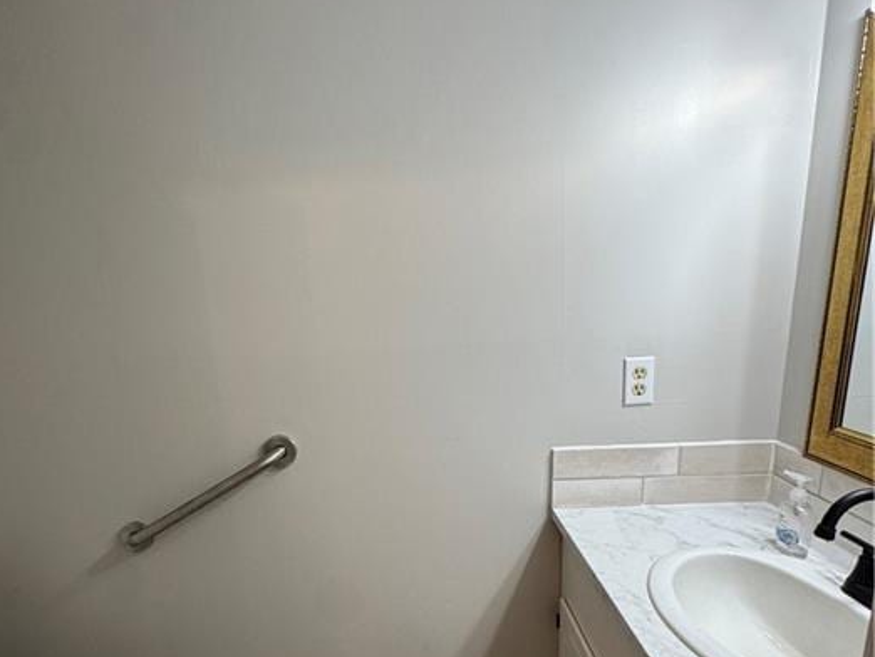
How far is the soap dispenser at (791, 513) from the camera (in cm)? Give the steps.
Edge pixels: (794, 470), (790, 554)
True size ≈ 18.0 cm
Apparent size = √((794 − 790)² + (554 − 470)²) = 84 px
Focal length ≈ 550 px
Depth = focal length × true size ÷ apparent size = 550 × 18.0 ÷ 84 = 117.9 cm
